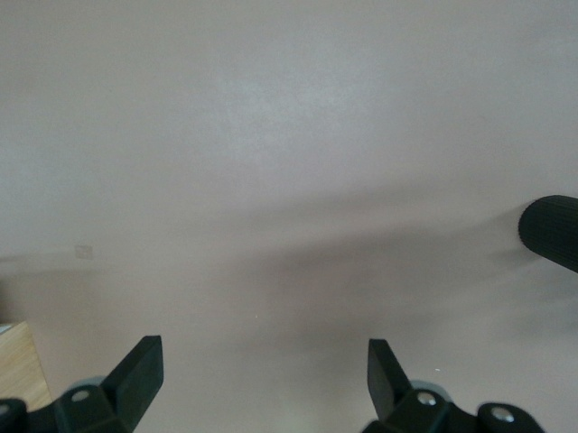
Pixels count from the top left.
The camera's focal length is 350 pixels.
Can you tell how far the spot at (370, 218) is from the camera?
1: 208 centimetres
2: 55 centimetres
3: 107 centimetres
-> 2
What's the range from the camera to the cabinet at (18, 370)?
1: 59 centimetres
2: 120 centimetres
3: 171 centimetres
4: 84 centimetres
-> 1
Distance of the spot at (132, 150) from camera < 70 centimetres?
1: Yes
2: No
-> 1
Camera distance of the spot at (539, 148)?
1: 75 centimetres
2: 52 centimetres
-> 2
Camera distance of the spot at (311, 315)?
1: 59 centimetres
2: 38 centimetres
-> 1
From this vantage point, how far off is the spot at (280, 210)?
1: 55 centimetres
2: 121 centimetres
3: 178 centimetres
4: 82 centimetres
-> 1
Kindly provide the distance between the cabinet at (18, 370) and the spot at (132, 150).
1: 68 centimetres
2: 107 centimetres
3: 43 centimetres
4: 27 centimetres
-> 3
